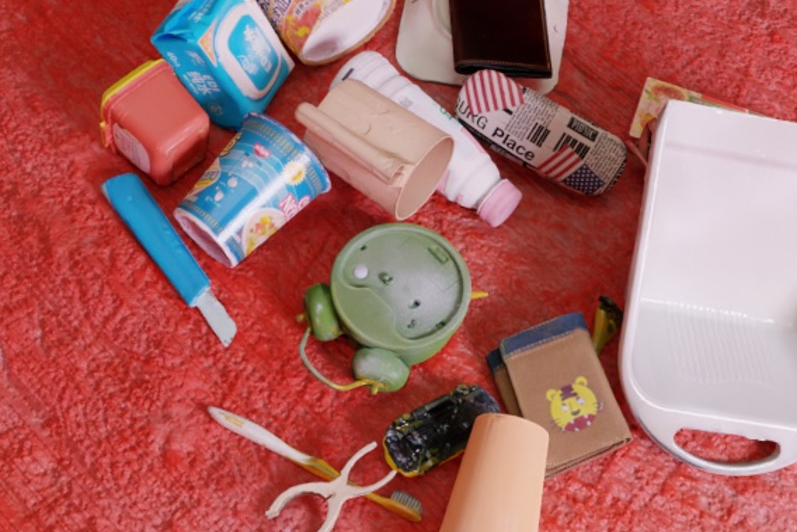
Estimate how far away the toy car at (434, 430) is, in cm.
102.7
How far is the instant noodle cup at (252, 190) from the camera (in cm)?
110.3
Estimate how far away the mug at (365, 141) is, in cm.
108.0
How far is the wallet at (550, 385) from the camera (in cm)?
103.9
